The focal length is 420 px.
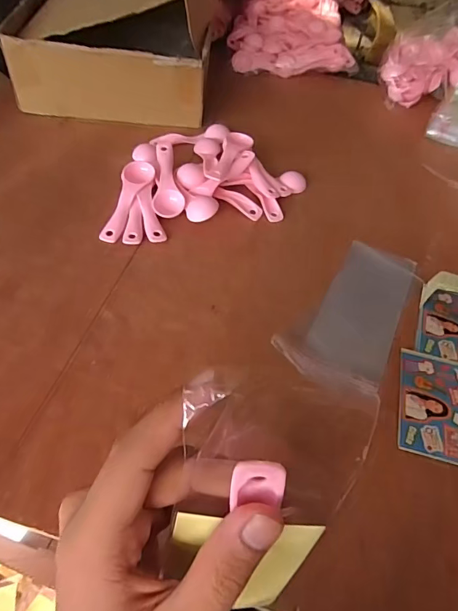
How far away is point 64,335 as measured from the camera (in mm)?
375

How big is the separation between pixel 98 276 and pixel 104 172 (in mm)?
175

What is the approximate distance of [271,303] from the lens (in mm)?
416

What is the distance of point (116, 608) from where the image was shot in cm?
14.4

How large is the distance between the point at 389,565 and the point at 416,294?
251 mm

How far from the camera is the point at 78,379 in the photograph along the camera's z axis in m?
0.347

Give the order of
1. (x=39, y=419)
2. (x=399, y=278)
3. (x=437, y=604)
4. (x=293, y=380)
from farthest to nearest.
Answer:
1. (x=399, y=278)
2. (x=293, y=380)
3. (x=39, y=419)
4. (x=437, y=604)

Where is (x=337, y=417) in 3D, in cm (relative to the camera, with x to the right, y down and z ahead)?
(8.7, 9.0, 33.9)

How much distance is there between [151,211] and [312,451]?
0.995 ft

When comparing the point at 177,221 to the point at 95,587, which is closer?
the point at 95,587

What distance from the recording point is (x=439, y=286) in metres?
0.399

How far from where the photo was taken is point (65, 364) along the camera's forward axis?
0.356 metres

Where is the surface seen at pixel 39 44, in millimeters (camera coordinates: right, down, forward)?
(-240, -331, 534)

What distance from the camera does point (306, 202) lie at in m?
0.514

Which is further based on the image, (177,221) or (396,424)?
(177,221)

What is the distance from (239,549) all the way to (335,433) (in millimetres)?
201

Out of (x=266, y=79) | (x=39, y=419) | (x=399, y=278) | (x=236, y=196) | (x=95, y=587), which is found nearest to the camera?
(x=95, y=587)

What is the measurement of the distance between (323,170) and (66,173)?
1.078ft

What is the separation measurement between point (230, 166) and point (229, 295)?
184 millimetres

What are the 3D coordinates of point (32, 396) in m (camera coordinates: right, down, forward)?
(-0.155, 0.072, 0.334)

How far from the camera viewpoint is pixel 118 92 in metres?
0.577

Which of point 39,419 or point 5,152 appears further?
point 5,152

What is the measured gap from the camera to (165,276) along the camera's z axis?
1.383 ft
